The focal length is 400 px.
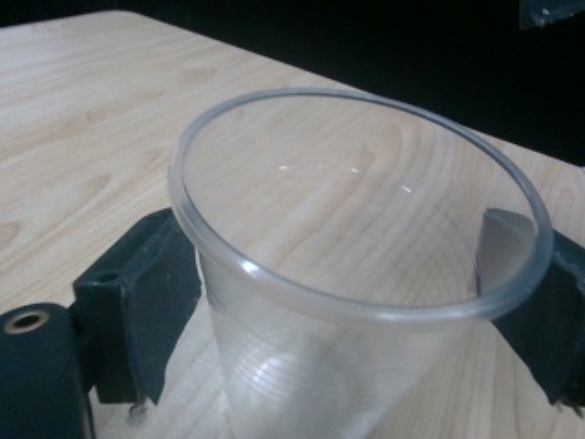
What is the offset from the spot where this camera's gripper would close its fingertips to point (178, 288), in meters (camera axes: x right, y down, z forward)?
(-0.036, 0.007, -0.027)

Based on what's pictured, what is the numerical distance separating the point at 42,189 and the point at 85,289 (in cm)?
16.7

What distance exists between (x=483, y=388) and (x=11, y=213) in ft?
0.715

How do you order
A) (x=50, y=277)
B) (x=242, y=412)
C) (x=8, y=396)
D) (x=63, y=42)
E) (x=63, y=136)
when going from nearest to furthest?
(x=8, y=396) < (x=242, y=412) < (x=50, y=277) < (x=63, y=136) < (x=63, y=42)

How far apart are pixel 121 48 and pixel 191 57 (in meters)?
0.063

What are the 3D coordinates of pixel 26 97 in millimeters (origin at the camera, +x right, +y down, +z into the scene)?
(-182, -83, 273)

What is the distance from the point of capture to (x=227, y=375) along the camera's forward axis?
0.129 m

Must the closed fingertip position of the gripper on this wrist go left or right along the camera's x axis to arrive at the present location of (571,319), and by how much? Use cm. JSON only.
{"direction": "right", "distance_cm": 3.8}

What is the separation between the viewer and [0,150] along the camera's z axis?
22.4 cm

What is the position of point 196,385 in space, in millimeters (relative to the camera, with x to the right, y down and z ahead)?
(-33, 56, 135)

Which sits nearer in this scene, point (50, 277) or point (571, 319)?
point (571, 319)

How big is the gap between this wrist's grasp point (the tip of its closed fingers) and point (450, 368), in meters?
0.079

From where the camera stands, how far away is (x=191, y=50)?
0.377 meters

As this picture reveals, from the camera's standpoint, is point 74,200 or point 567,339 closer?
point 567,339

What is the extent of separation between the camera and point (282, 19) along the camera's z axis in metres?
0.891

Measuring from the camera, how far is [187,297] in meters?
0.091

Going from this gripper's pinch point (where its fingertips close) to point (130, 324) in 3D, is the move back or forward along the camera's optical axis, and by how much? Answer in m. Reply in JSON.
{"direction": "back", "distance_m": 0.044}

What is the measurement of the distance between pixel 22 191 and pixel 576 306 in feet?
0.754

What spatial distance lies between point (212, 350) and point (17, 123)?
20.6cm

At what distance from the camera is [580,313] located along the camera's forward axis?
6.7 centimetres

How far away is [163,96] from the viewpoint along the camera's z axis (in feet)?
0.979

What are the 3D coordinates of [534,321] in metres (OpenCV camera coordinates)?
(0.049, 0.021, 0.079)

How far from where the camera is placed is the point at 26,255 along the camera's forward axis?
0.169 m

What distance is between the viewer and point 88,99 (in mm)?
282

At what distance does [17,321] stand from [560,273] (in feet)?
0.309

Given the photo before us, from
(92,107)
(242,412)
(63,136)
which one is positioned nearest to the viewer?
(242,412)

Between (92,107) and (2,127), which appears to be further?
(92,107)
